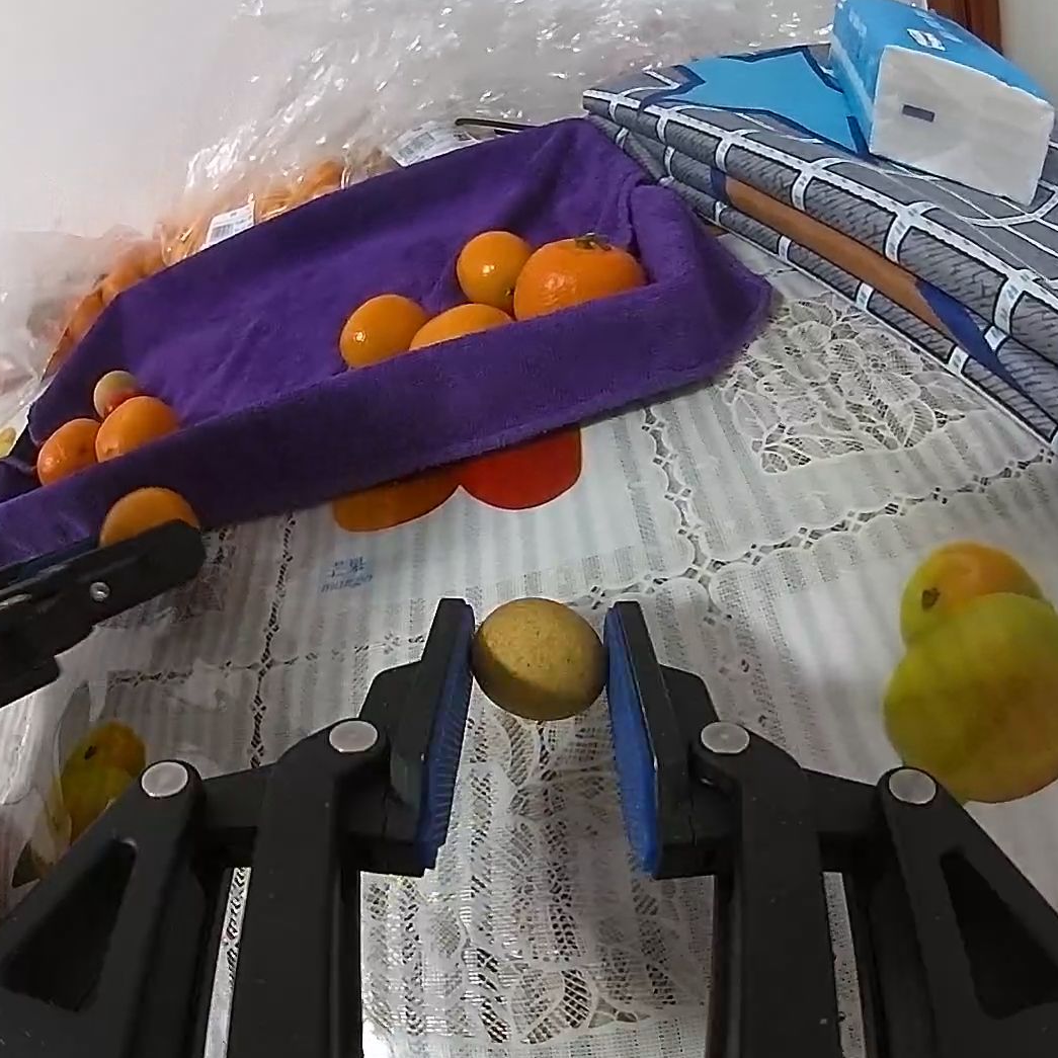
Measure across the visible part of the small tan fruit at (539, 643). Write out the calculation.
Real size ≈ 2.3 cm
Opposite edges: (539, 598), (539, 722)
Size in pixels = 722 - 598 = 124 px
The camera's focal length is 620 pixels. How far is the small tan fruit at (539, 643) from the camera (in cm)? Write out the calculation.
Distance = focal length * real size / size in pixels = 620 * 2.3 / 124 = 11.5 cm
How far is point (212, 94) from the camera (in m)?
0.40
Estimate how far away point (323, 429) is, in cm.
18.3
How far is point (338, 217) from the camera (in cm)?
33.2
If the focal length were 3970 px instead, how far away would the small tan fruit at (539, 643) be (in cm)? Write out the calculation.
Distance = focal length * real size / size in pixels = 3970 * 2.3 / 124 = 73.6 cm
